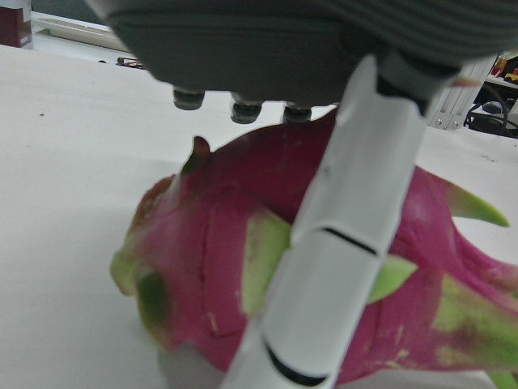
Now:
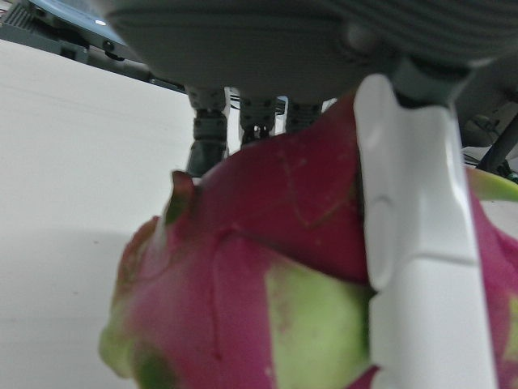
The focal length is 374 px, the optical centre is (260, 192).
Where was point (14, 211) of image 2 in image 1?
hidden
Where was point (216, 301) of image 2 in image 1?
moved
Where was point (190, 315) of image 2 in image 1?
moved
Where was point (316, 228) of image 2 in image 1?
moved
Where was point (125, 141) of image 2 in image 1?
hidden
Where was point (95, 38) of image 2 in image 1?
hidden
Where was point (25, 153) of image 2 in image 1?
hidden
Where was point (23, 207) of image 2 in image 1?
hidden
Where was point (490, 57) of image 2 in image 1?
on the gripper
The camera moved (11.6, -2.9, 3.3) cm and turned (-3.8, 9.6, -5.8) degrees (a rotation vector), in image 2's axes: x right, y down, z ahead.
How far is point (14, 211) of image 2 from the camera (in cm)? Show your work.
Match in image 1: hidden, so can't triangulate
Depth ≈ 24.7 cm
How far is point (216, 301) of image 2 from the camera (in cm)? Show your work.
Match in image 1: it moved, so can't triangulate
Depth ≈ 7.4 cm
